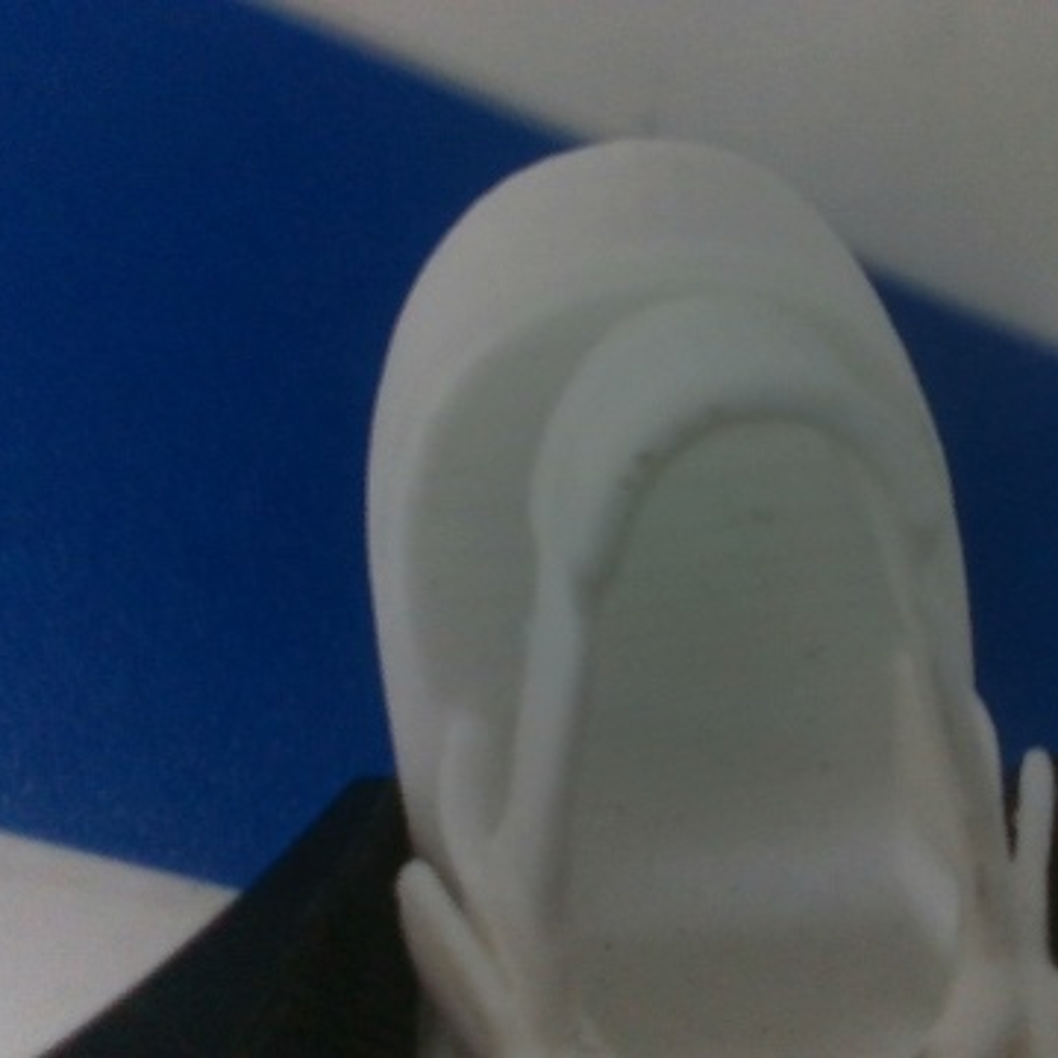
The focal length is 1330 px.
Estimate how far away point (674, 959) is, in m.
0.143
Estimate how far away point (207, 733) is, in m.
0.156
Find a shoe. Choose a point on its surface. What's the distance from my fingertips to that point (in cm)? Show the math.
Where the fingertips would meet: pixel (732, 855), depth: about 11.9 cm
Shoe: pixel (718, 880), depth: about 14.5 cm
Ahead = object depth - fingertip depth = 14.5 - 11.9 = 2.6 cm
Right of the fingertips: about -0.1 cm
Down from the fingertips: about 0.9 cm
Distance = sqrt(ahead^2 + right^2 + down^2) = sqrt(2.6^2 + (-0.1)^2 + 0.9^2) = 2.8 cm
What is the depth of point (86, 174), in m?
0.140
